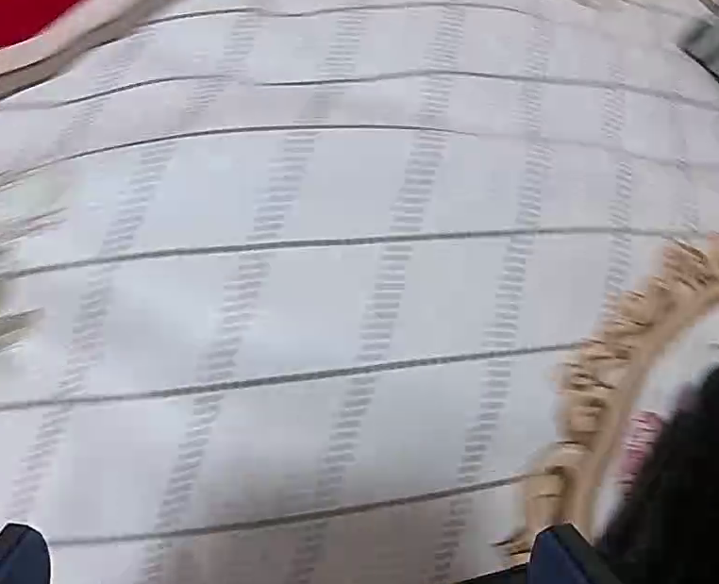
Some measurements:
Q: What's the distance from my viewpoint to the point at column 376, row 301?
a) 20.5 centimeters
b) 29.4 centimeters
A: a)
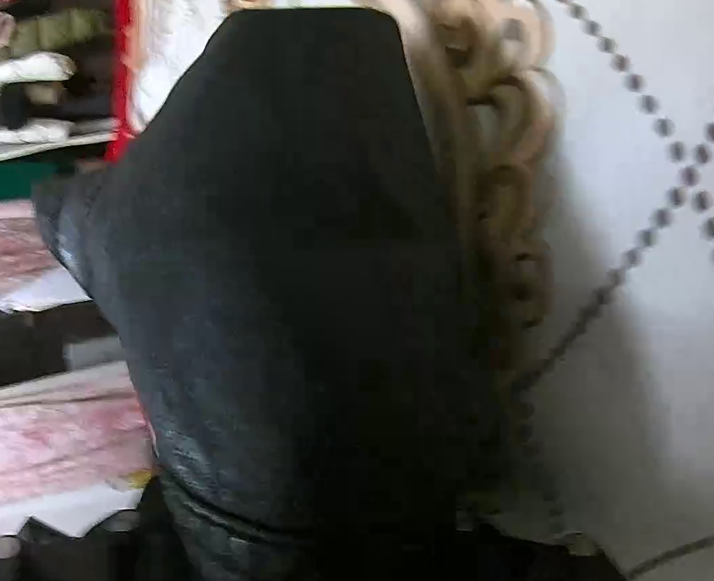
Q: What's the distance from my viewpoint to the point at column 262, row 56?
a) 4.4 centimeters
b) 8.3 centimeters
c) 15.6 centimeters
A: b)
